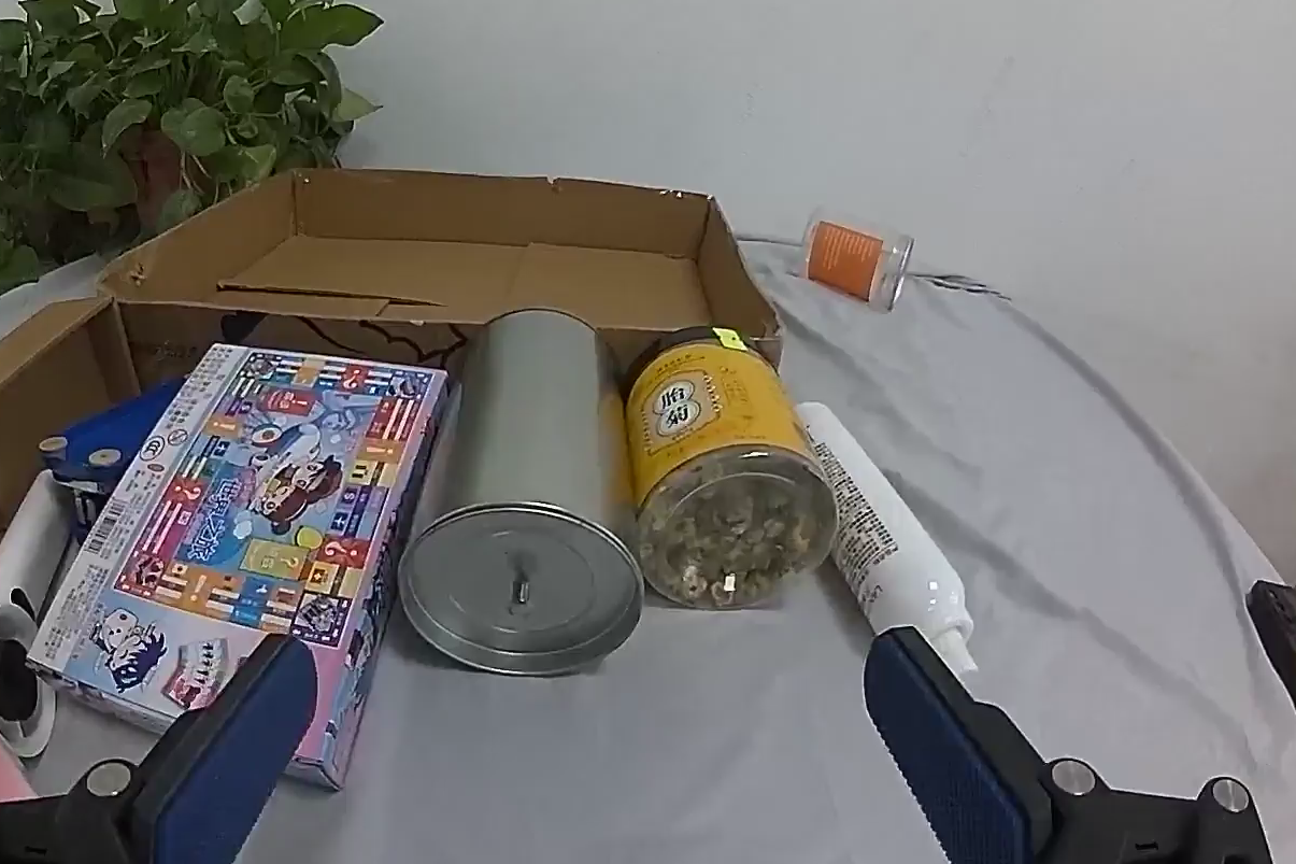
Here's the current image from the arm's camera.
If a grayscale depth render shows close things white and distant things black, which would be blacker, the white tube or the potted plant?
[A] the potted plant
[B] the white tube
A

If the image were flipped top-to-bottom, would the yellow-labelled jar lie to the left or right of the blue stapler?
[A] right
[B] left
A

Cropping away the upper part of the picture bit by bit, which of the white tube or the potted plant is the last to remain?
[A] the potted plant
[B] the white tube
B

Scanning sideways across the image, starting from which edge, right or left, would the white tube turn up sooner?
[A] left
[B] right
B

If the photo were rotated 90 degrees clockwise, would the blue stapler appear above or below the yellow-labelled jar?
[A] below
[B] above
B

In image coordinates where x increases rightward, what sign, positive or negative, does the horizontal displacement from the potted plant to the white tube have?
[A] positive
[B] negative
A

